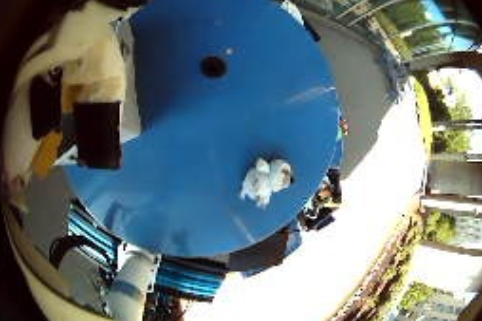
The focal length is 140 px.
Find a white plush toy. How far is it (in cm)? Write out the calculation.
Location: (266, 177)
Endpoints: (252, 199), (282, 160)
Apparent size = sqrt((282 - 252)**2 + (199 - 160)**2) = 49 px
Real size ~ 12.6 cm
Depth = focal length * real size / apparent size = 140 * 12.6 / 49 = 36.0 cm
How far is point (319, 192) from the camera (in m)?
1.279
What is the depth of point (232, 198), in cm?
38.4
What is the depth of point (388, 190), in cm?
289.9
